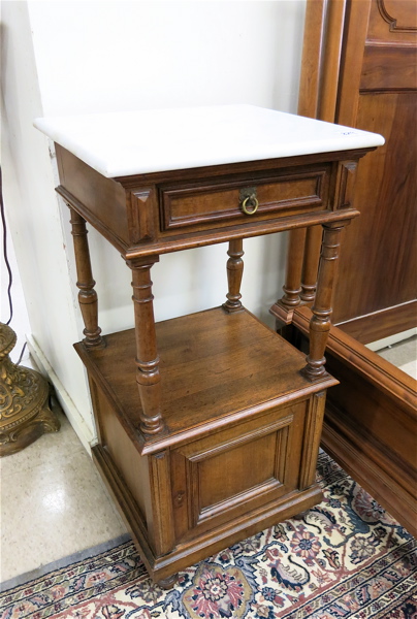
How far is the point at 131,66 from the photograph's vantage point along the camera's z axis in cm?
114

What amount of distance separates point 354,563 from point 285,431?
395 millimetres

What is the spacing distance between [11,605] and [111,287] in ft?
2.66

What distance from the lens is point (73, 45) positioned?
1.06 metres

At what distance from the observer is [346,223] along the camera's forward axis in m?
1.00

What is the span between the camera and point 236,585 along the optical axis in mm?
1211

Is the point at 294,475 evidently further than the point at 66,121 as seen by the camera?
Yes

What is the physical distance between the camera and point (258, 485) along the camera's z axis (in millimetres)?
1265

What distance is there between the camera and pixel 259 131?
948 mm

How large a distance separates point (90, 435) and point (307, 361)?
74 centimetres

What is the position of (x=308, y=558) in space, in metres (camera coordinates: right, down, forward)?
(0.26, 0.64, 1.27)

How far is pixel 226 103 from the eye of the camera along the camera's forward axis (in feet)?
4.28

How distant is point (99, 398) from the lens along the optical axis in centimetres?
134

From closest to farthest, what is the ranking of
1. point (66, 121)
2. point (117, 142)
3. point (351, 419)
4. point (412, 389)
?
point (117, 142)
point (66, 121)
point (412, 389)
point (351, 419)

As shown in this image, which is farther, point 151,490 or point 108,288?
point 108,288

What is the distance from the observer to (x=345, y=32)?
4.20ft

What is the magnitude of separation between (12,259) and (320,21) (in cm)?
123

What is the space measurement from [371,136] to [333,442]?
935 mm

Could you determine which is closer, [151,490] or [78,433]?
[151,490]

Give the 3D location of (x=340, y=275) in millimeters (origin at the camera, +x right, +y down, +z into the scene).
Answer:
(443, -113, 1664)

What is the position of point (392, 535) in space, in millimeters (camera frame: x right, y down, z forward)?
(495, 609, 1329)

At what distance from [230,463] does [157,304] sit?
0.50 metres

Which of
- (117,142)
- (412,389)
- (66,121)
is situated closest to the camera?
(117,142)
